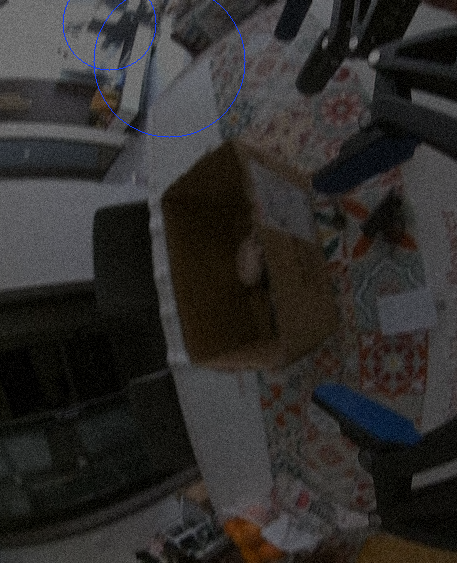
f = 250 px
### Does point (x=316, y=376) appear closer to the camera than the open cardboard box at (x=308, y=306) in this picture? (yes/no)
no

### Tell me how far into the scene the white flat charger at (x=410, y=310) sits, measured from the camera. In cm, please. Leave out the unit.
23.5

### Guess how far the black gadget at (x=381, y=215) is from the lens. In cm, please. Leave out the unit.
24.2

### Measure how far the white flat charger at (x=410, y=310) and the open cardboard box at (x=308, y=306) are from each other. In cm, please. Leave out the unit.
13.2

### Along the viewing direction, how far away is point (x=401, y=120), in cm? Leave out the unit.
4.7

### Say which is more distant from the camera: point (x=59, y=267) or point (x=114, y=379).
point (x=114, y=379)

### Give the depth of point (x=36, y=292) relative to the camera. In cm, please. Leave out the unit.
101.3

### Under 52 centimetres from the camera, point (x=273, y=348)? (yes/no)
yes

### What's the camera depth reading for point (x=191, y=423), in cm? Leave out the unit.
61.8

